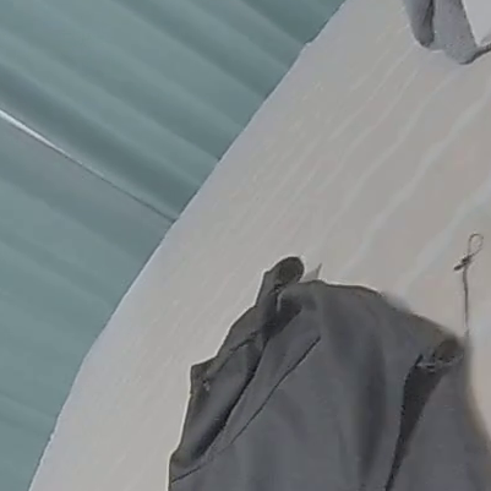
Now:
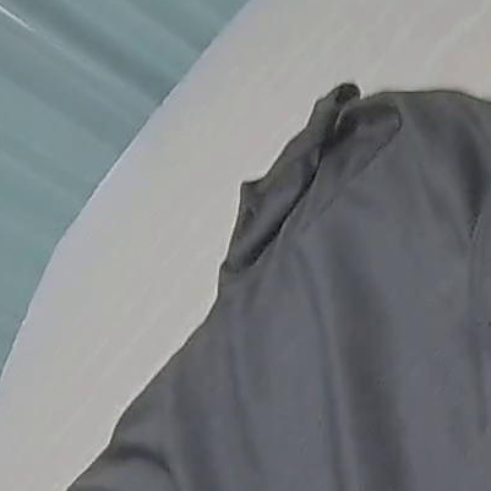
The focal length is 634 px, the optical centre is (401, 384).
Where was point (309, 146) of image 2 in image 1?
[253, 329]
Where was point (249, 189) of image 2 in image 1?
[198, 372]
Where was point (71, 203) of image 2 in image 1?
[103, 311]
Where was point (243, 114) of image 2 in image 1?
[227, 257]
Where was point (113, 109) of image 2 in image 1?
[138, 220]
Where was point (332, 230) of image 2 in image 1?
[259, 442]
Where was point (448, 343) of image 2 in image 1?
out of view
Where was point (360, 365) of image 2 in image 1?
out of view
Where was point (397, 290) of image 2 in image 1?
out of view
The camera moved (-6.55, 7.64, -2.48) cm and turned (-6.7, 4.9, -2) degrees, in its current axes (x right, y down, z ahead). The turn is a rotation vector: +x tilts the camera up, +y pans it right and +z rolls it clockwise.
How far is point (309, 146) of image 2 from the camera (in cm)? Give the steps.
Same point in image 1: (253, 329)
Lens distortion: too large to triangulate
Depth by eye ≈ 41.4 cm
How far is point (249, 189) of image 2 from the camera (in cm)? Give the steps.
Same point in image 1: (198, 372)
Lens distortion: too large to triangulate
Depth by eye ≈ 43.8 cm
